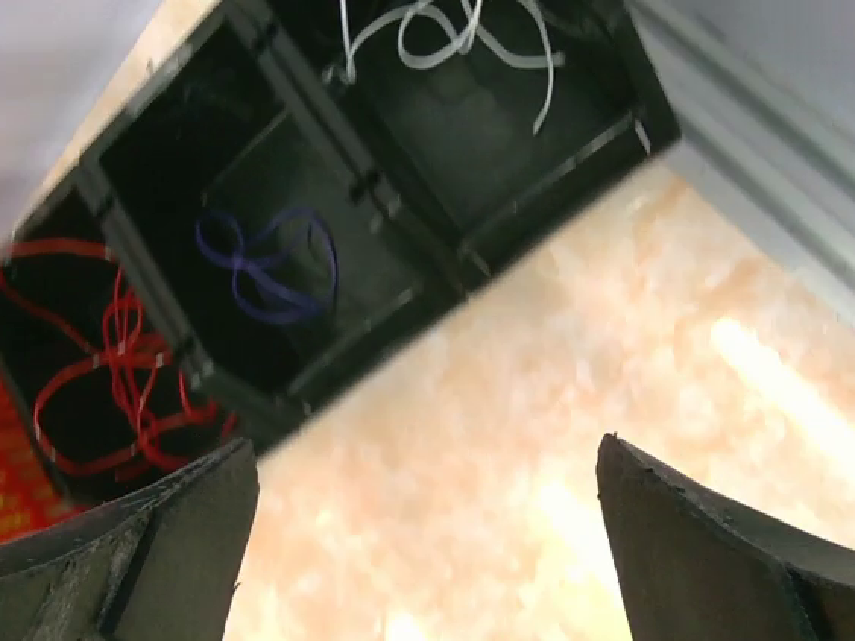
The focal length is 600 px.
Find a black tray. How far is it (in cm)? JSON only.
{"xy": [216, 137], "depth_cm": 34.1}
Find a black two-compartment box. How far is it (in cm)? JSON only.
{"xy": [29, 350], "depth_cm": 34.9}
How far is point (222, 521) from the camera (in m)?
0.121
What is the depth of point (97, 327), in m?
0.401
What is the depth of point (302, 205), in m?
0.354
